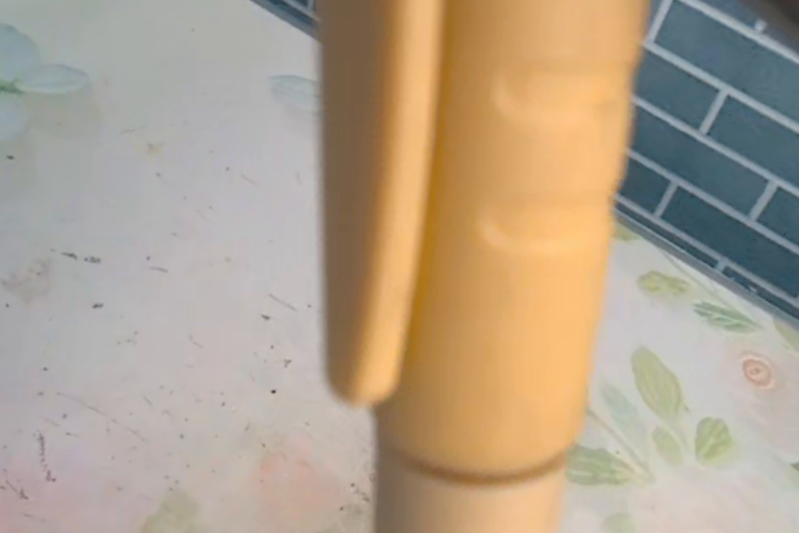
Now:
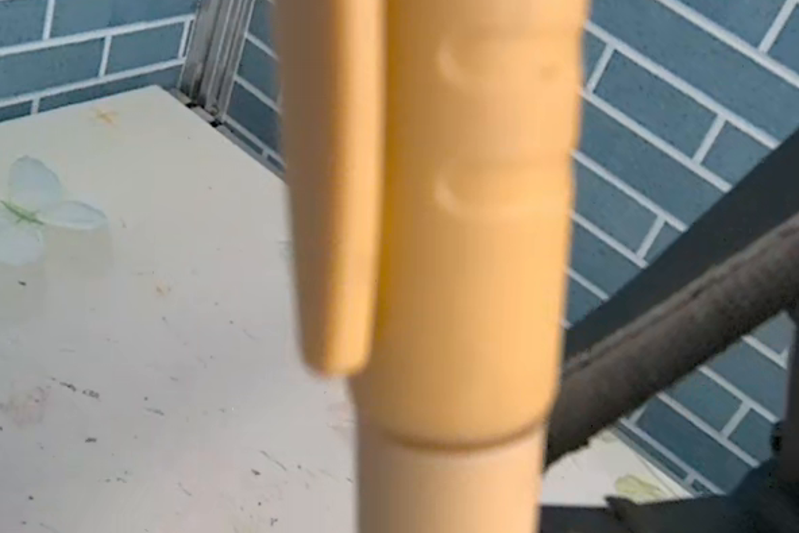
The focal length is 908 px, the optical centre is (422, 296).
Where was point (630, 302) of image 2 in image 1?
moved
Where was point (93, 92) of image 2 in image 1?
out of view
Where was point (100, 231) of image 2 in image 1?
[84, 92]
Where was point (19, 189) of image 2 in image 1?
out of view
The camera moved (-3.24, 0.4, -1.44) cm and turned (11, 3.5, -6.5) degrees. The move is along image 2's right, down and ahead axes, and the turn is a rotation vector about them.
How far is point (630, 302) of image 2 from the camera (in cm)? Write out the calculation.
Match in image 1: it moved, so can't triangulate
Estimated depth ≈ 9.4 cm
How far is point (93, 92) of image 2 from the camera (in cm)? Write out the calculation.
Match in image 1: out of view, so can't triangulate
Estimated depth ≈ 74.0 cm
